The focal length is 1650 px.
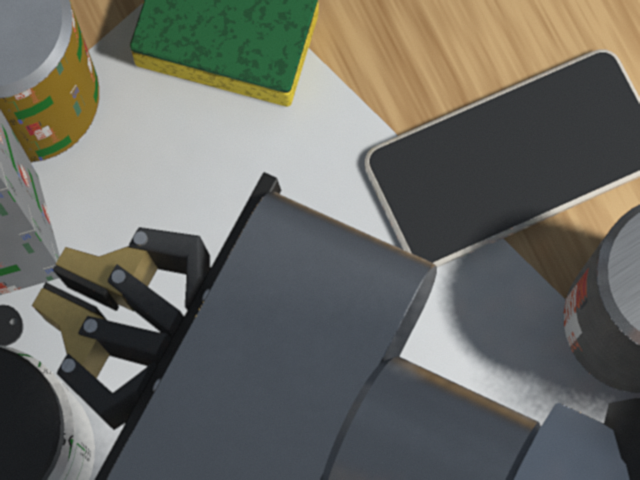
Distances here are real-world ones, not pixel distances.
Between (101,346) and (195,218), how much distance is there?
0.296 m

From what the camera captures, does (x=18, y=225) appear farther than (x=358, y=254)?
Yes

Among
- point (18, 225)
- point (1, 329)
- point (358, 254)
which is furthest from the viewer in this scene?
point (1, 329)

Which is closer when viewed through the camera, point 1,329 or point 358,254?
point 358,254

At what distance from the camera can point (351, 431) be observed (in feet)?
1.681

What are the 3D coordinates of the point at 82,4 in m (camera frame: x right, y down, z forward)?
(-0.126, -0.125, 0.877)

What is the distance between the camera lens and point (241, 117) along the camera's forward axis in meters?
0.861

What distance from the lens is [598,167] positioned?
84.7 cm

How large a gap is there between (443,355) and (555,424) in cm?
32.5

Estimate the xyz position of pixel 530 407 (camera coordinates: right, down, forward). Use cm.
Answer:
(10.5, 8.4, 82.5)

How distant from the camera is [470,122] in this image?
85.3 centimetres

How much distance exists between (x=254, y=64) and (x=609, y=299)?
22.6cm

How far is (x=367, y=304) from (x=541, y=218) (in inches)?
12.57

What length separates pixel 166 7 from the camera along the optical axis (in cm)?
84.5

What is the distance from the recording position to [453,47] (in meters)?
0.872

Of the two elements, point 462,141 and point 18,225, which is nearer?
point 18,225

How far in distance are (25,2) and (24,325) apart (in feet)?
0.559

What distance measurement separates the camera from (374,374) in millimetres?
524

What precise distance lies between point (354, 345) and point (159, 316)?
66mm

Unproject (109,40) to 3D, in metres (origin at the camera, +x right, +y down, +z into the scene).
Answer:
(-0.111, -0.105, 0.871)

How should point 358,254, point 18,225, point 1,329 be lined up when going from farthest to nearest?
point 1,329, point 18,225, point 358,254

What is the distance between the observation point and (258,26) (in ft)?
2.766

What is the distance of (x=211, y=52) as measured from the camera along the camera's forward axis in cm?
84.0
